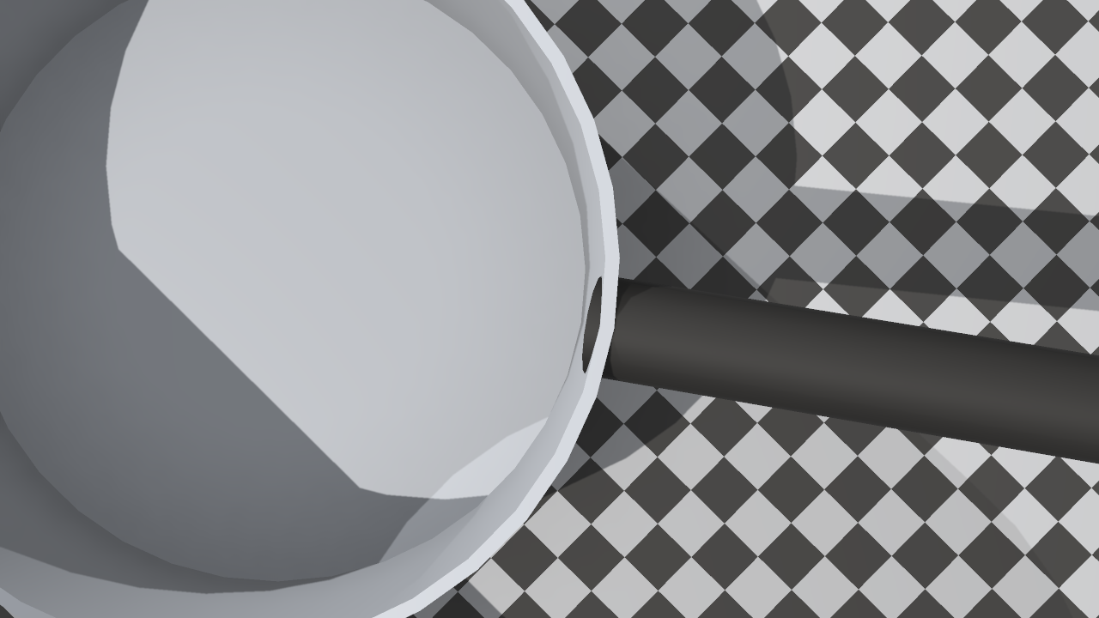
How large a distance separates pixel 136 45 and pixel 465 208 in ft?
0.310

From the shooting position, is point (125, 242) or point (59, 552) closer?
point (59, 552)

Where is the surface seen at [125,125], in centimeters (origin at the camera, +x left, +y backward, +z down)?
(10.9, -49.8, -4.7)

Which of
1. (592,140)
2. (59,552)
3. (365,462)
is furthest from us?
(365,462)

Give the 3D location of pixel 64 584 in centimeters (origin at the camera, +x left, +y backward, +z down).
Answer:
(10.9, -43.5, 6.2)

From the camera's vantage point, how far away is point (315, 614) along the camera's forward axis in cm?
43.9

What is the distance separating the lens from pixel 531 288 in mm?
498

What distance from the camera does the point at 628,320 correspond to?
0.407 meters

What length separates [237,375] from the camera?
1.634ft

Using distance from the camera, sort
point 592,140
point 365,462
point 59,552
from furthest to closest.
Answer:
point 365,462 > point 59,552 > point 592,140

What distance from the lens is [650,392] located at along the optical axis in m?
0.502

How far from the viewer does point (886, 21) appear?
0.502 meters

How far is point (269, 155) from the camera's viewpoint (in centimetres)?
49.8

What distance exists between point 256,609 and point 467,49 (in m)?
0.151

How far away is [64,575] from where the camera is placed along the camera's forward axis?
0.442 metres

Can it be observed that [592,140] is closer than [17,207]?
Yes

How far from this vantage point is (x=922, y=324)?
0.502 meters

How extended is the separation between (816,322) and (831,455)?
0.106m

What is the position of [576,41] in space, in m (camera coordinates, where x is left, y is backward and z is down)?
(-0.007, -0.502, -0.069)

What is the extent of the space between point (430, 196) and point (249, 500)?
0.091 metres

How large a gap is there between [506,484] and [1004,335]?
0.444 ft

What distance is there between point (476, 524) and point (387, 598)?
0.124 ft
